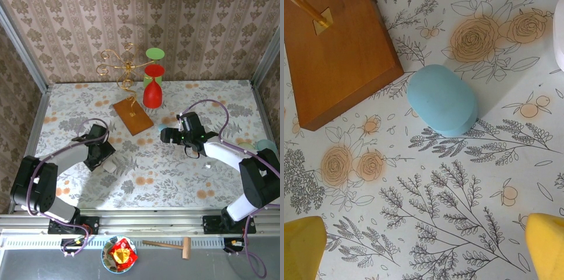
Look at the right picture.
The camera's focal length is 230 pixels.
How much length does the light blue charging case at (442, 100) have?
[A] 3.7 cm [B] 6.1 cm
[B] 6.1 cm

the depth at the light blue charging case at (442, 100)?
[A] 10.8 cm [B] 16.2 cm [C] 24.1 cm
[B] 16.2 cm

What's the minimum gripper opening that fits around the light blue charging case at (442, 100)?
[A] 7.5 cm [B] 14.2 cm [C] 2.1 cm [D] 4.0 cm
[D] 4.0 cm

